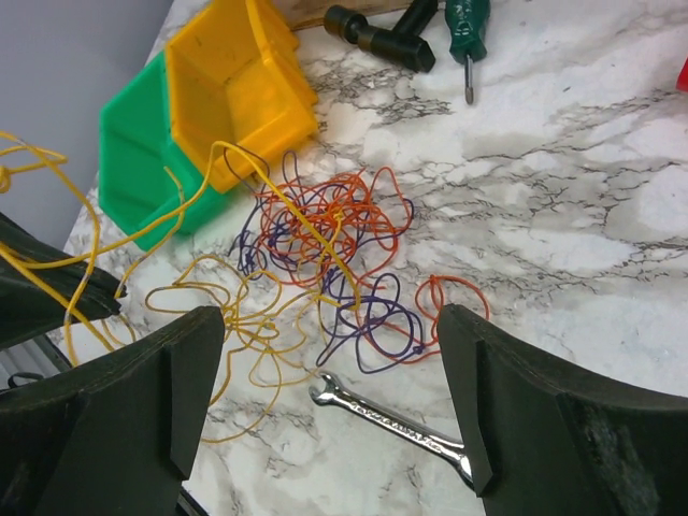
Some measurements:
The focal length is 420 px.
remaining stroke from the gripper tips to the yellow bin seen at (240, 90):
0.380 m
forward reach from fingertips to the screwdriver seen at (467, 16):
0.255 m
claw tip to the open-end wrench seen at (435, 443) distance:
0.162 m
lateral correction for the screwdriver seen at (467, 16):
Right
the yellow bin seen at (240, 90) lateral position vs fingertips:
0.114 m left
